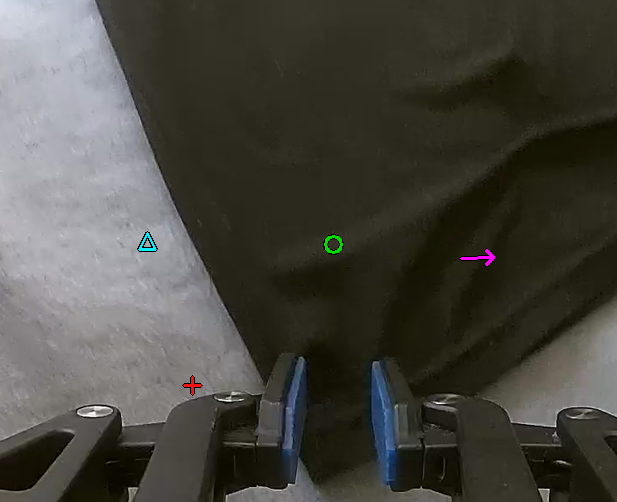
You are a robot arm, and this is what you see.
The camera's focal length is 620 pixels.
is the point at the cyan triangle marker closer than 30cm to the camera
Yep

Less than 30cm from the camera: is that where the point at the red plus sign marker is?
Yep

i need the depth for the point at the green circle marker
19.7cm

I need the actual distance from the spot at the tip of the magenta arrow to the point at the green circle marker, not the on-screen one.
5.5cm

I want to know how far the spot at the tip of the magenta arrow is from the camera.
20.3cm

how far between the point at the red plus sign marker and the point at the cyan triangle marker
5.0cm

